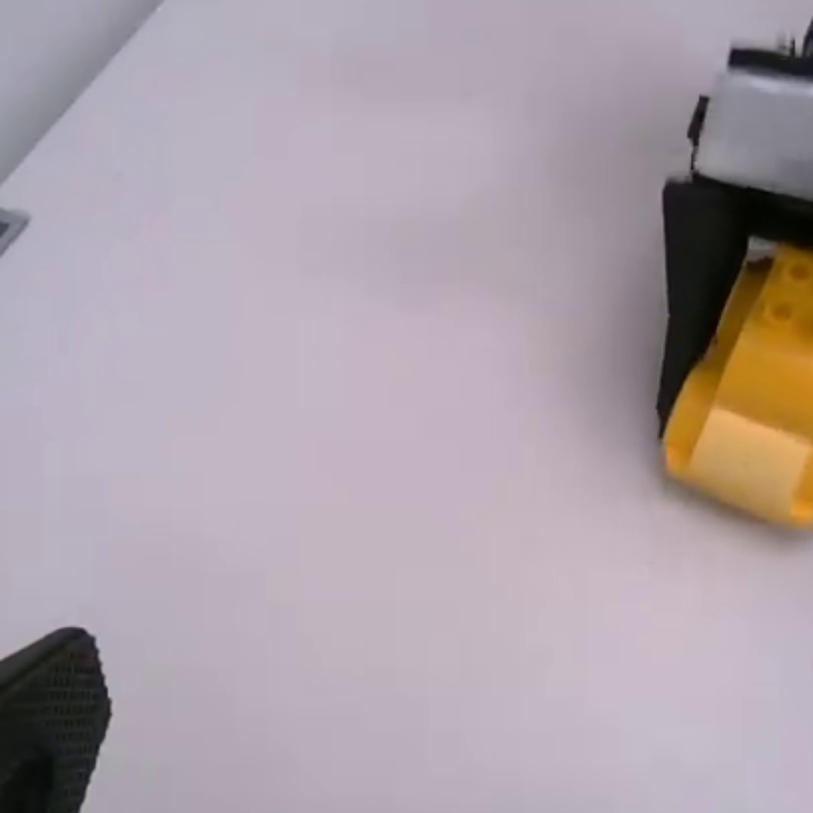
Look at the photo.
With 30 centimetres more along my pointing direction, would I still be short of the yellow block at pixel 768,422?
no
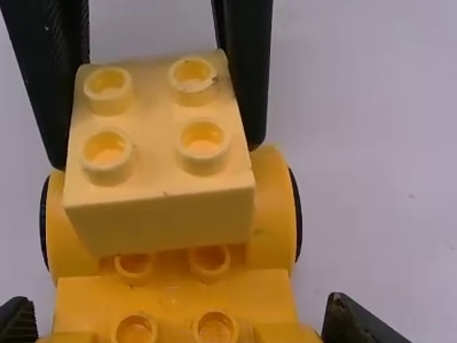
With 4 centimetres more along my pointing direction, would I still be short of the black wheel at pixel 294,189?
no
